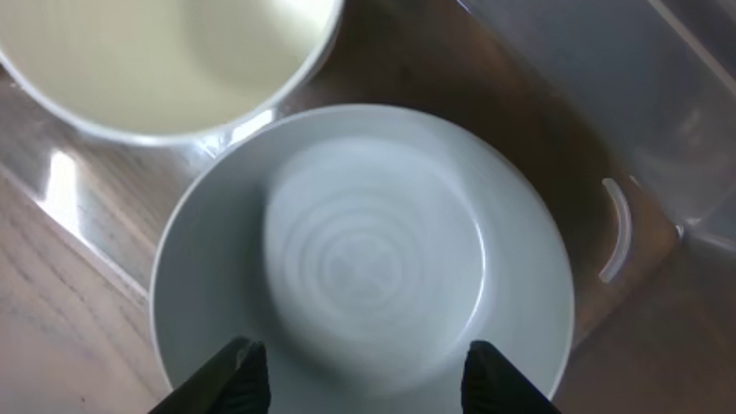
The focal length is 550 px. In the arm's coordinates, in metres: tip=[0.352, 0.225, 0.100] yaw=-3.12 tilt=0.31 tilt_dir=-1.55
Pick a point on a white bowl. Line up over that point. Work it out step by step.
White bowl: at (360, 246)
Going straight down, the gripper lands at: (359, 243)
Error right in the picture ≈ 0.001 m
Error up in the picture ≈ -0.002 m
Picture right, in the arm's axes = (cos(yaw), sin(yaw)) = (cos(-3.12), sin(-3.12)) = (-1.000, -0.022)
Picture up, in the arm's axes = (-sin(yaw), cos(yaw)) = (0.022, -1.000)
Move = error right × picture right + error up × picture up = 0.001 × (-1.000, -0.022) + (-0.002) × (0.022, -1.000) = (-0.001, 0.002) m
Goal = tip + move = (0.352, 0.225) + (-0.001, 0.002) = (0.351, 0.227) m
Distance to move = √((-0.001)² + 0.002²) = 0.002 m
Lined up before the move (within 0.02 m)? 0.002 < 0.02, so yes
